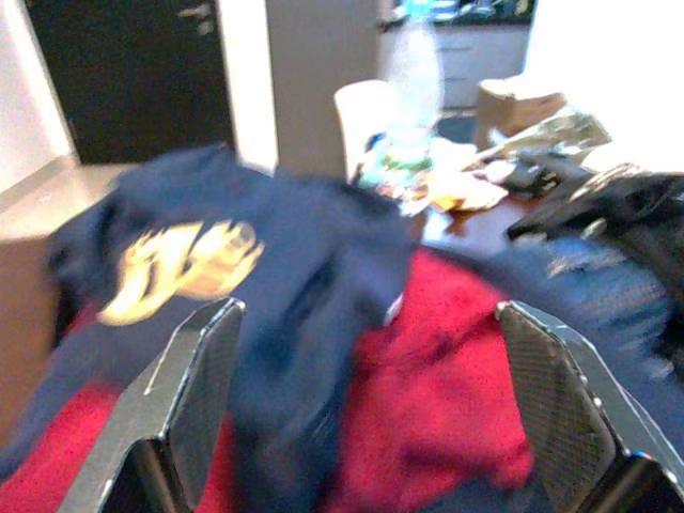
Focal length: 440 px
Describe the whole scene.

A pile of clothes, mostly navy and red, fills the foreground between two gripper fingers. Behind it is a cluttered table with a clear bottle, a cardboard box and other items. A dark door and some drawers are visible at the back of the room.

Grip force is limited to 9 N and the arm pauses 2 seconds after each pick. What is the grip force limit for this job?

9 N

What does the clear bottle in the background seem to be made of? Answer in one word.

Plastic

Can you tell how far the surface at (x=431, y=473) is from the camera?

~0.170 meters.

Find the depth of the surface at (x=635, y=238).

~0.332 meters.

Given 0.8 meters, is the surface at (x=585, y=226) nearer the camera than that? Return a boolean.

True

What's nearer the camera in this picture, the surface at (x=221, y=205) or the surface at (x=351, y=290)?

The surface at (x=351, y=290).

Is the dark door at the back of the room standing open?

No, the dark door looks closed.

